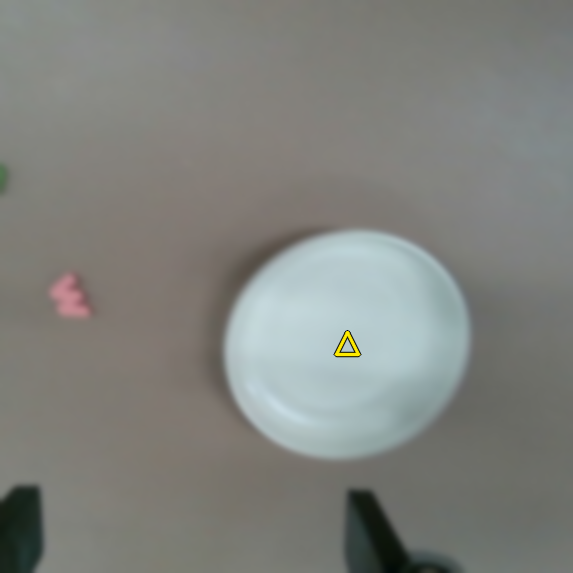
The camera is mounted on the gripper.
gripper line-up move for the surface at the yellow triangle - right: 11.1 cm; up: 0.2 cm
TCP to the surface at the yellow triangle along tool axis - 27.7 cm
